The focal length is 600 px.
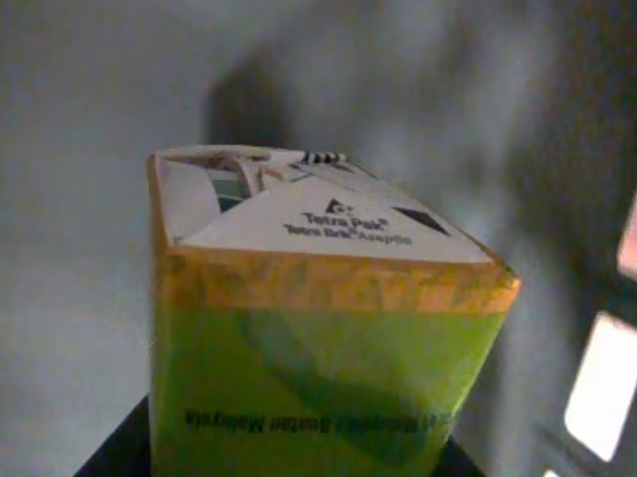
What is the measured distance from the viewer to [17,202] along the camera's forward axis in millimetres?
110

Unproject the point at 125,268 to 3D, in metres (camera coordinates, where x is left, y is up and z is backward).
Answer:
(0.038, -0.006, -0.117)

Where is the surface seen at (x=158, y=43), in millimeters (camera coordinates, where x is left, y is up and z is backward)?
(29, 36, -106)

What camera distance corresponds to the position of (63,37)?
0.337ft

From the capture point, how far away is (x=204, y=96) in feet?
0.36

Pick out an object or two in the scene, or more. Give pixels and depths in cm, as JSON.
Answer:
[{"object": "green carton", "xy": [318, 360], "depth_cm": 5.8}]

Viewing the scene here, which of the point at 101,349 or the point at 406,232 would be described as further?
the point at 101,349

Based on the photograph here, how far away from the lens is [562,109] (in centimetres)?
12.3

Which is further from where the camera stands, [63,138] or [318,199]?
[63,138]

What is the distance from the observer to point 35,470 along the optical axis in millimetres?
125

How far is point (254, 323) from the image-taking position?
55 mm

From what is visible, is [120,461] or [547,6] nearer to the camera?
[120,461]

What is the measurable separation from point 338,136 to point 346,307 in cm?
6.7

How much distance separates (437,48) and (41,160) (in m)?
0.08

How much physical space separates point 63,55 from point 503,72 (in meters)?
0.09

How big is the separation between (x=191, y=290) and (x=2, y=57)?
0.251 feet

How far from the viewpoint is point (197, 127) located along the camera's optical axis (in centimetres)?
11.2

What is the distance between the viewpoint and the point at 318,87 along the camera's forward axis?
0.374 ft
